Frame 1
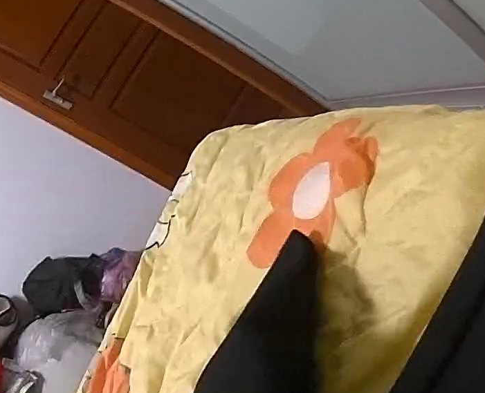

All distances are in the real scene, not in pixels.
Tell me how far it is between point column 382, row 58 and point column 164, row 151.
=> 160 centimetres
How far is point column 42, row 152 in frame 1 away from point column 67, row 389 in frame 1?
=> 111 centimetres
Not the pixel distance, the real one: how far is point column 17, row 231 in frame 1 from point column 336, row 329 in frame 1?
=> 235 centimetres
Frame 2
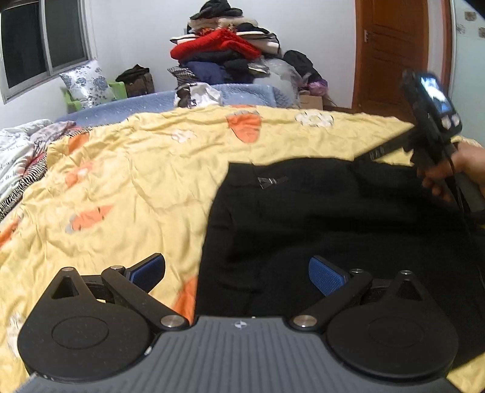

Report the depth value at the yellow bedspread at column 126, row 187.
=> 36 centimetres
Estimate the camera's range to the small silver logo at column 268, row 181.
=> 33 centimetres
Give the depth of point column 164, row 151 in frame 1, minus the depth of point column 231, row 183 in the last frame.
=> 205 centimetres
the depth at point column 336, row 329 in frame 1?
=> 17 centimetres
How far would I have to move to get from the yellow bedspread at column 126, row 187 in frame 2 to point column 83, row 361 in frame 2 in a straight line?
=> 37 centimetres
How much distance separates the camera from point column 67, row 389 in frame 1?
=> 172 centimetres
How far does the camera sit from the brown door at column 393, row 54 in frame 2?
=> 159 centimetres
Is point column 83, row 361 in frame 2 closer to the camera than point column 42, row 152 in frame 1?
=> yes
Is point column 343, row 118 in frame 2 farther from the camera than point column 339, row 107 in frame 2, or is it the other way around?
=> point column 339, row 107 in frame 2
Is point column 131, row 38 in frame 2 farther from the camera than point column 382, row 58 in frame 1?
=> yes
